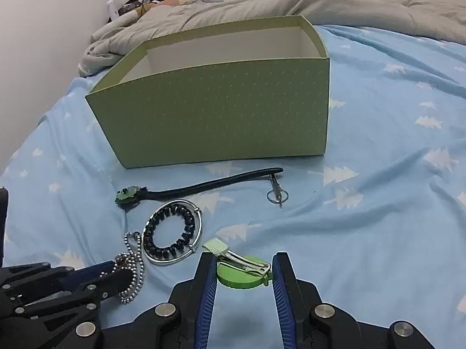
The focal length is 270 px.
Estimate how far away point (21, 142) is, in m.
0.840
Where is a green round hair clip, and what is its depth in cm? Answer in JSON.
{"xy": [239, 277], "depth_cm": 11.1}
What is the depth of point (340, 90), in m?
0.345
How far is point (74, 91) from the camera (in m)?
0.596
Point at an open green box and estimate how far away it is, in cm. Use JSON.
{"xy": [217, 111], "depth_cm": 23.6}
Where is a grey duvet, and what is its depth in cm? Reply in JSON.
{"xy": [393, 4], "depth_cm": 52.8}
